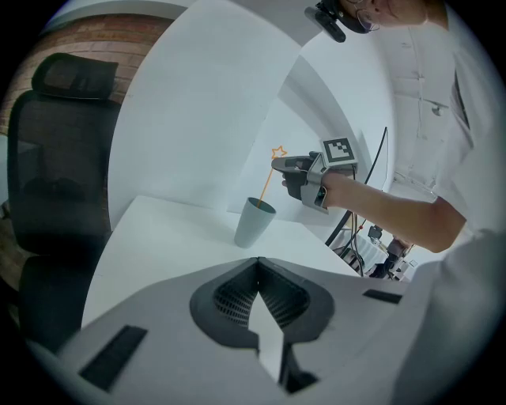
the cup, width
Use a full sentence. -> The real-world width of the cup is close to 6.6 cm.
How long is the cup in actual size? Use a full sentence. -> Judging from the image, the cup is about 13.1 cm long.
